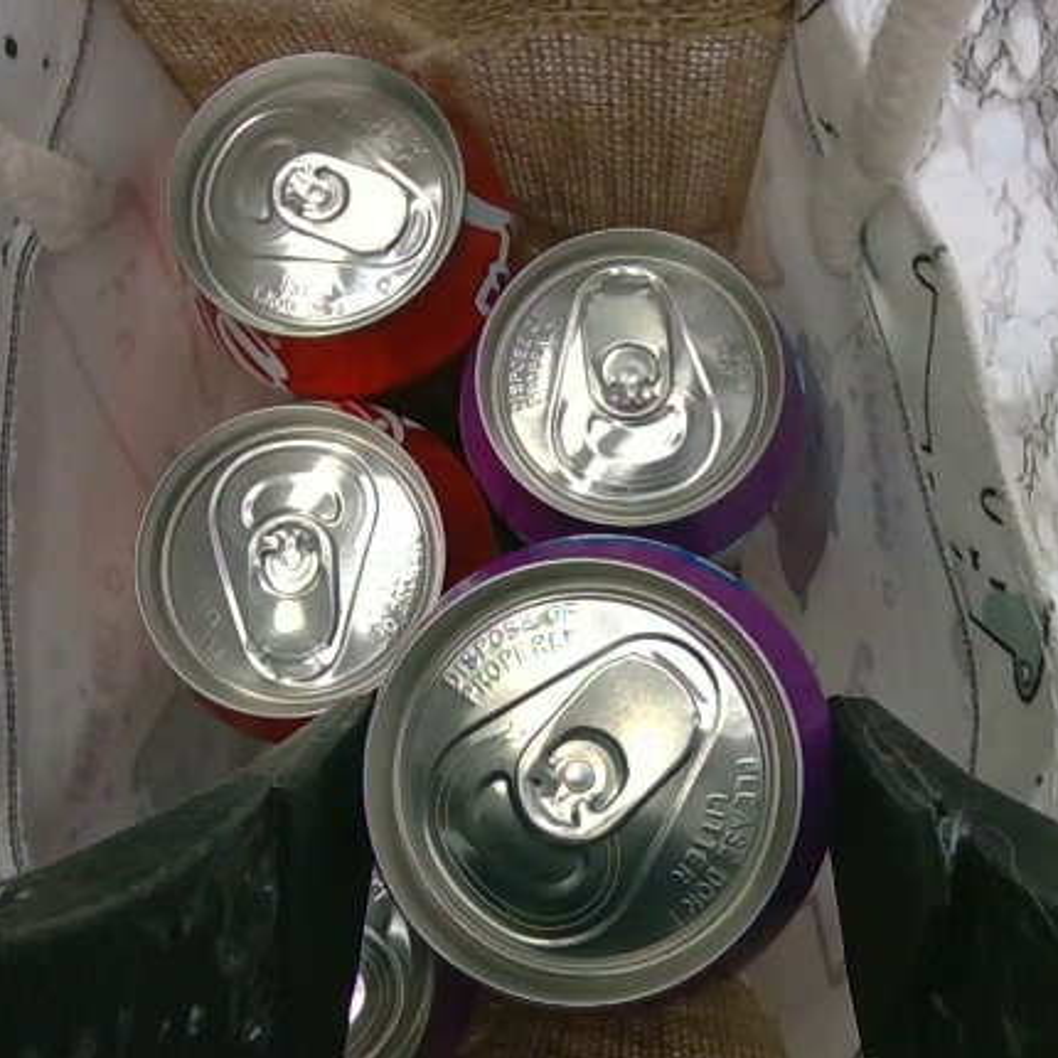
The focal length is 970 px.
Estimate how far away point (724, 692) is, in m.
0.118
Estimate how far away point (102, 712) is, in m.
0.173
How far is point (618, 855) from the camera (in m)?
0.116
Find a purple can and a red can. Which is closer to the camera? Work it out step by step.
Purple can: at (601, 761), depth ≈ 11.7 cm
Red can: at (343, 222), depth ≈ 17.1 cm
Depths: 11.7 < 17.1
Answer: purple can
